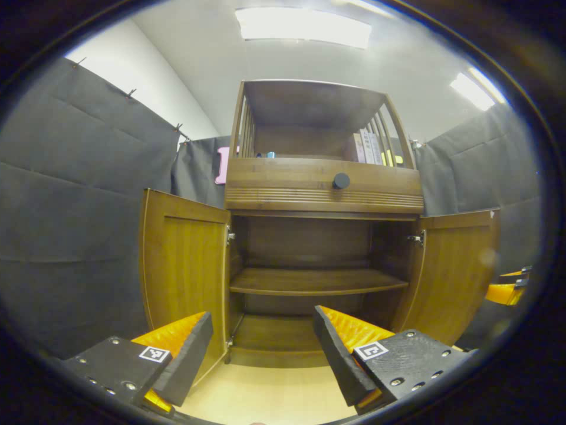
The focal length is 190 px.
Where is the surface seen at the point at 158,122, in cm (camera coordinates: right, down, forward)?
(-29.5, -25.9, 34.2)

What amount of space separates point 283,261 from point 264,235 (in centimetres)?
4.9

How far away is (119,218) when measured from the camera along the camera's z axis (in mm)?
251

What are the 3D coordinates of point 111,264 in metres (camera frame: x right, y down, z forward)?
(-0.302, 0.107, 0.221)

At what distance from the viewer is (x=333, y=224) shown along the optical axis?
26.3 cm

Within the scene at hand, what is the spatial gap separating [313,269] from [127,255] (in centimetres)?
33.8

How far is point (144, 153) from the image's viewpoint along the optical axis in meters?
0.310

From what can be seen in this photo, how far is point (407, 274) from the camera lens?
0.514 ft

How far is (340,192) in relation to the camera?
0.542ft

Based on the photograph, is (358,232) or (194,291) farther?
(358,232)

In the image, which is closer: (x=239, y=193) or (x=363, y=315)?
(x=239, y=193)

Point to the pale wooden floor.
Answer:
(267, 395)

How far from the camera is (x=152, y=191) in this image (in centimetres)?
6.7

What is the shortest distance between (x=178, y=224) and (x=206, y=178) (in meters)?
0.351

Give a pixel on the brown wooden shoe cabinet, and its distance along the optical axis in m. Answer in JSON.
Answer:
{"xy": [291, 192], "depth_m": 0.165}

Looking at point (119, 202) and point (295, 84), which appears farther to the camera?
point (119, 202)

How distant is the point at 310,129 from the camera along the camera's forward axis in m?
0.289

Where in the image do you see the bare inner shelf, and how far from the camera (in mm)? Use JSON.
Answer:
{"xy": [315, 282], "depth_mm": 181}

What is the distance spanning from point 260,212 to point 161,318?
0.123m

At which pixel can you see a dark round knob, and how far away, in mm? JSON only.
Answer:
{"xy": [341, 180], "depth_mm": 153}

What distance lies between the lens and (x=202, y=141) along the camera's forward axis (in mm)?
428
